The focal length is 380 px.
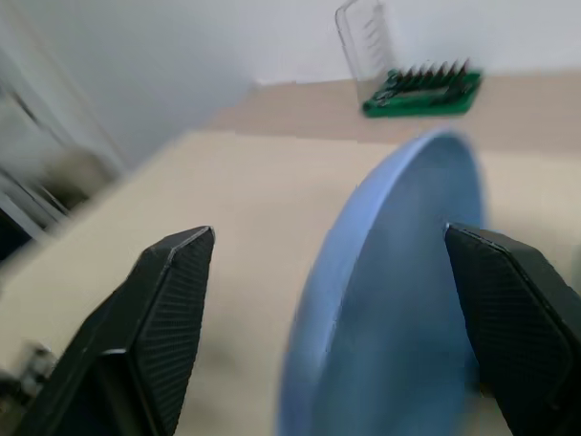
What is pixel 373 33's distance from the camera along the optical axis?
1.904ft

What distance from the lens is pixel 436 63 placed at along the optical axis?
1.918 feet

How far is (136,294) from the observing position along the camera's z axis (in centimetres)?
6.5

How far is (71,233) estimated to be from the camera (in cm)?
67.3

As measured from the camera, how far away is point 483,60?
541mm

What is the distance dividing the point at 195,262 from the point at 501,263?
2.50 inches

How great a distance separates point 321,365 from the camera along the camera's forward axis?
9.2 centimetres

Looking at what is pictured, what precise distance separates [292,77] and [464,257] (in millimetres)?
756

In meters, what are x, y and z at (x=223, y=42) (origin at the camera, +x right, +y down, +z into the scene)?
(-0.147, -0.385, 0.817)

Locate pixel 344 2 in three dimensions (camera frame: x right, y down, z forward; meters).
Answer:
(0.087, -0.347, 0.597)

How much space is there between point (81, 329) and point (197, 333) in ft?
0.09

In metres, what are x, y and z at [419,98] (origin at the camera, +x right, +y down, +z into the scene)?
(0.180, -0.166, 0.517)

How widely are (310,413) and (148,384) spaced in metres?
0.04

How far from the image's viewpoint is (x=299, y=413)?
91 mm

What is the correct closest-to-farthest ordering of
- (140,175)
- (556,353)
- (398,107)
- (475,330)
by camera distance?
(556,353) → (475,330) → (398,107) → (140,175)

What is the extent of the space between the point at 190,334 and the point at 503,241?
0.07m

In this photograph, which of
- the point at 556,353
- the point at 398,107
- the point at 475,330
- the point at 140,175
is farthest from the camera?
the point at 140,175

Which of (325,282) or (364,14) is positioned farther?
(364,14)

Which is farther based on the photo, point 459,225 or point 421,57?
point 421,57

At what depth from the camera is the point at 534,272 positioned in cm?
6.7

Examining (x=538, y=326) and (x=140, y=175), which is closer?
(x=538, y=326)

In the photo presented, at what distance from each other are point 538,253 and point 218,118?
775mm

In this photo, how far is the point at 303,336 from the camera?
95 mm
